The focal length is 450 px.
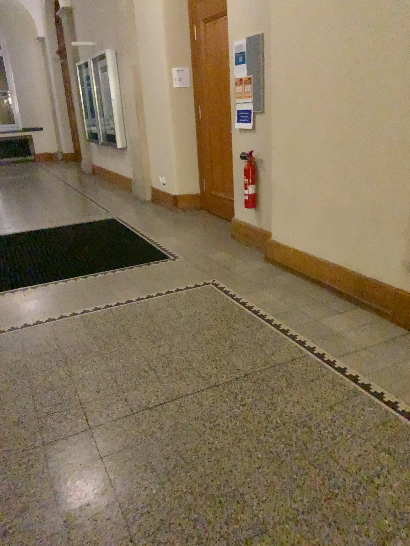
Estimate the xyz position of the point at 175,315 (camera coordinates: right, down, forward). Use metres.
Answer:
(-0.19, 0.33, 3.06)

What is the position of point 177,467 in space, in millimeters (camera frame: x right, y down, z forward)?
(-104, 777, 1762)

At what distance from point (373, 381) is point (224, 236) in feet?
9.17

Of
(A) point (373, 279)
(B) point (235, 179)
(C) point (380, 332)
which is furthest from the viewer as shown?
(B) point (235, 179)

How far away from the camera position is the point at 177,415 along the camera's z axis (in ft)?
6.77

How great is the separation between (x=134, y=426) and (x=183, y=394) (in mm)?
307

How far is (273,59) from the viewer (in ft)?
11.1

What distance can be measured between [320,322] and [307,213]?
929 mm

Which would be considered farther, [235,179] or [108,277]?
[235,179]

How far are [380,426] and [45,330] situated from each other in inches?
81.6

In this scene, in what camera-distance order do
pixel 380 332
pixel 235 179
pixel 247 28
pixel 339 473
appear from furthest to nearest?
pixel 235 179 → pixel 247 28 → pixel 380 332 → pixel 339 473

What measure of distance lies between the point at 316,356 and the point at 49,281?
2376 millimetres

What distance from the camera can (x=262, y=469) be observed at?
1732mm

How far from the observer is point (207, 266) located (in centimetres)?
397

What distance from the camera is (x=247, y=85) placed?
3.96 metres

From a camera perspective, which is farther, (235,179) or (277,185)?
(235,179)

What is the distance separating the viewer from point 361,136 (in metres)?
2.75

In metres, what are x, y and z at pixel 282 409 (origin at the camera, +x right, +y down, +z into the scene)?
(0.35, 0.65, 2.06)

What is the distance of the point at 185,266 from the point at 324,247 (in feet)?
4.10

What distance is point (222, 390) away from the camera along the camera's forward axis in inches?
87.9

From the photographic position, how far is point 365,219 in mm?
2875

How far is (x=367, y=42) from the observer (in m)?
2.57
